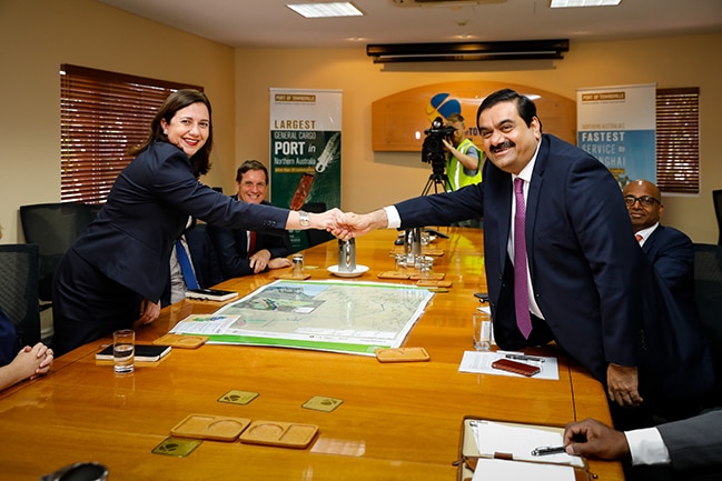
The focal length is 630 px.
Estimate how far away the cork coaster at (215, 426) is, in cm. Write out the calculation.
Edge pixels: (176, 425), (244, 431)
True span across the view ~ 13.9 cm
Apparent span = sqrt((244 - 176)**2 + (431 - 425)**2) = 68 px
Distance = focal length * true span / apparent span = 630 * 13.9 / 68 = 128.8 cm
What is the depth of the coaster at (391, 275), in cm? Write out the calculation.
Edge pixels: (378, 274), (409, 275)
True span across the view ~ 15.0 cm
Apparent span = sqrt((409 - 378)**2 + (275 - 274)**2) = 31 px
Distance = focal length * true span / apparent span = 630 * 15.0 / 31 = 304.8 cm
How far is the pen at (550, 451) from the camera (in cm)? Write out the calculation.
Edge pixels: (531, 452), (565, 448)
True span across the view ~ 6.6 cm
Apparent span = sqrt((565 - 531)**2 + (452 - 448)**2) = 34 px
Distance = focal length * true span / apparent span = 630 * 6.6 / 34 = 122.3 cm
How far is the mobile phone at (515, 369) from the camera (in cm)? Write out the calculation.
Edge pixels: (493, 361), (539, 373)
True span across the view ~ 12.7 cm
Apparent span = sqrt((539 - 493)**2 + (373 - 361)**2) = 48 px
Distance = focal length * true span / apparent span = 630 * 12.7 / 48 = 166.7 cm
